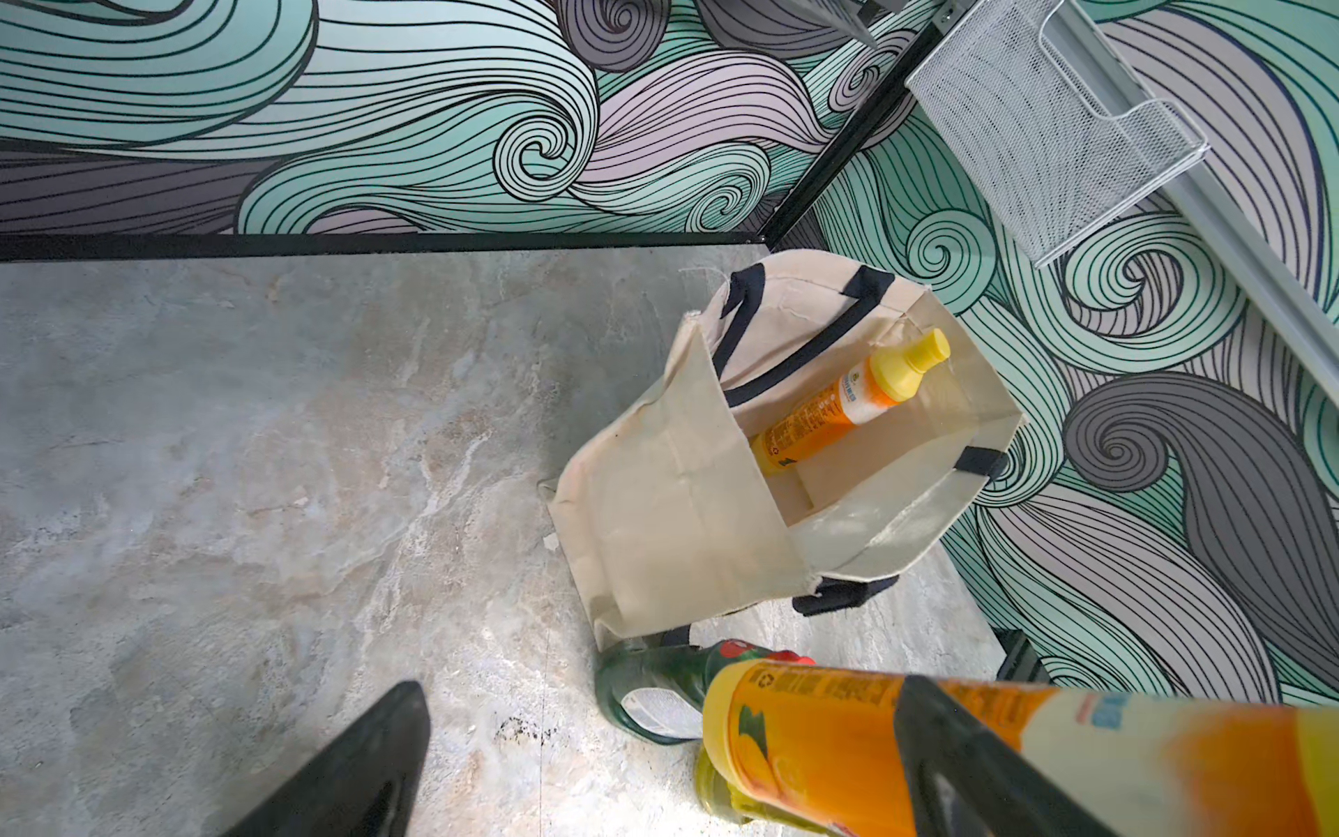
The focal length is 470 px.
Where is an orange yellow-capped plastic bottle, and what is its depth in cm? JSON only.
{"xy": [842, 406], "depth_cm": 48.4}
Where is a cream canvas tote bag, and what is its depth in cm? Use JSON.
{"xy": [674, 507], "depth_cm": 28.3}
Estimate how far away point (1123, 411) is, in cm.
58.3
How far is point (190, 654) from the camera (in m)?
0.287
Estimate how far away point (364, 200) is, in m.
0.453
